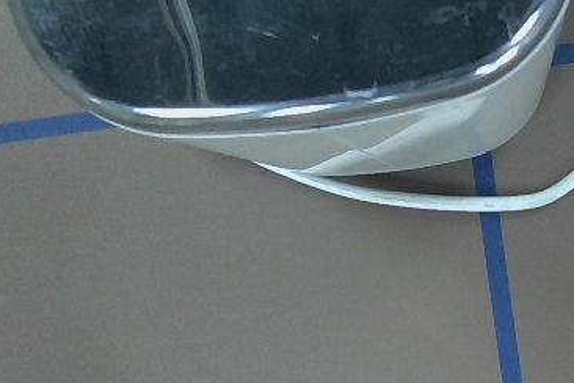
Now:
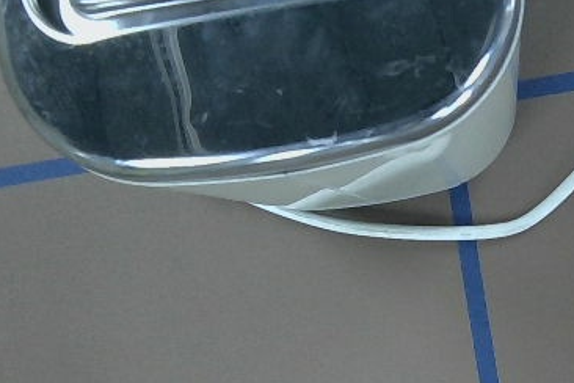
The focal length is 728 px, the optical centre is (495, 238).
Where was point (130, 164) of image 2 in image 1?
[148, 112]
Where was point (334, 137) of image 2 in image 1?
[374, 89]
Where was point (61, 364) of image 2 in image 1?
[63, 331]
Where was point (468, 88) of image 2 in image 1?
[520, 40]
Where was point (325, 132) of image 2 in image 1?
[364, 83]
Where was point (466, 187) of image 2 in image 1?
[490, 156]
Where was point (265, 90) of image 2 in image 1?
[299, 35]
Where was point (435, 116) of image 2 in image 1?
[479, 72]
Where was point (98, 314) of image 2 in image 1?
[102, 280]
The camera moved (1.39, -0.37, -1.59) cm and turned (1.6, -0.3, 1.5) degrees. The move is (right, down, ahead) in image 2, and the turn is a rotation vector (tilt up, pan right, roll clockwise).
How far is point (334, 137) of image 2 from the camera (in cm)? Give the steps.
Match in image 1: (374, 89)
Lens distortion: small
Corrected for the turn = (374, 89) rotated by (-1.6, 0.3, -1.5) degrees = (375, 113)
Disparity in x = 375 − 334 = 41 px
Pixels from centre = 375 − 495 = -120 px
Depth = (focal length × move right − pixels from centre × move ahead) ÷ disparity = (728 × 1.39 − (-120) × (-1.59)) ÷ 41 = (1011.92 − 190.8) ÷ 41 = 821.12 ÷ 41 = 20.0 cm
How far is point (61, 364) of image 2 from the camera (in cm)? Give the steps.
Match in image 1: (63, 331)
Lens distortion: small
Corrected for the turn = (63, 331) rotated by (-1.6, 0.3, -1.5) degrees = (69, 363)
Disparity in x = 69 − 61 = 8 px, too small to triangulate
Depth ≈ 38.6 cm
